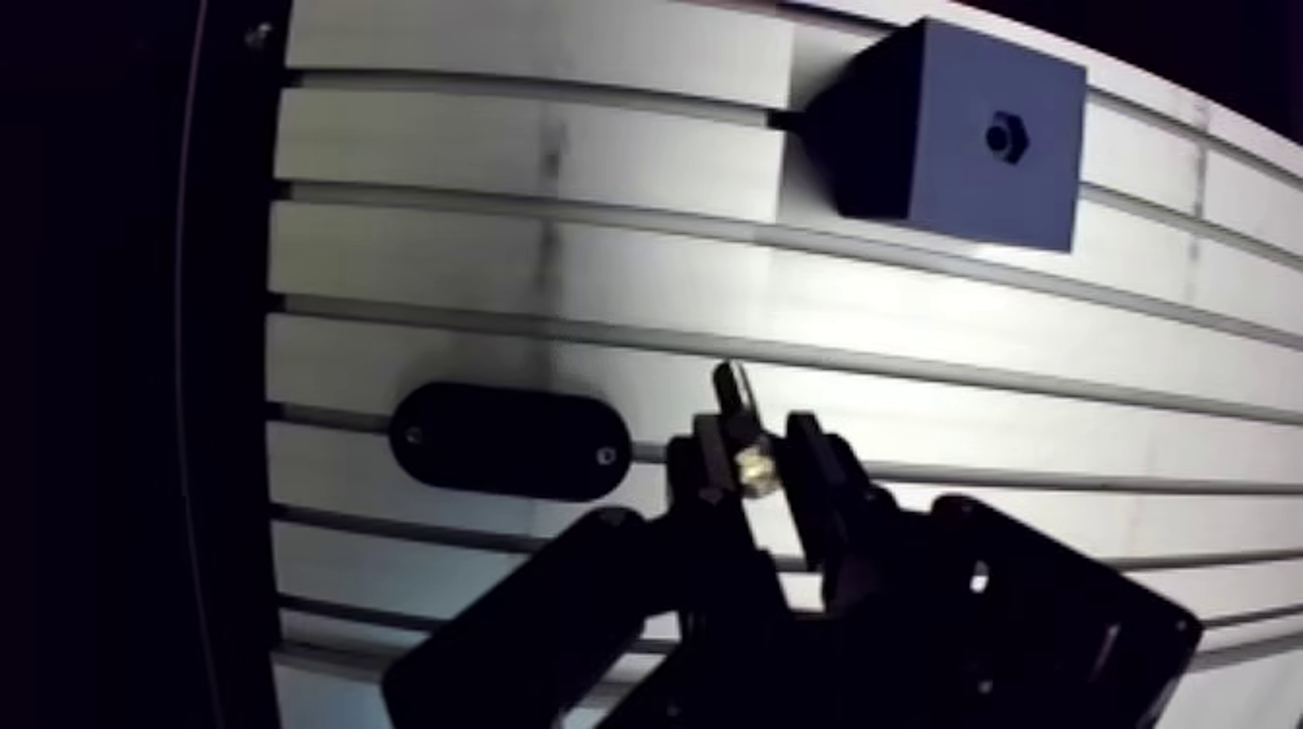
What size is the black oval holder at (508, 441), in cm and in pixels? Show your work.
Physical size ≈ 10.5 cm
Opposite edges: (388, 428), (631, 454)
Size in pixels = √((631 - 388)² + (454 - 428)²) = 244 px
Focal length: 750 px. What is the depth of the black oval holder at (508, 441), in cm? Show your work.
Distance = focal length × physical size / size in pixels = 750 × 10.5 / 244 = 32.3 cm
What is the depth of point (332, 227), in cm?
29.8
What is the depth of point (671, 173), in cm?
30.1
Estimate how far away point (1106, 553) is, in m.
0.355
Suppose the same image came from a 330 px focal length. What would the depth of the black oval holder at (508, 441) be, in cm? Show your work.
Distance = focal length × physical size / size in pixels = 330 × 10.5 / 244 = 14.2 cm
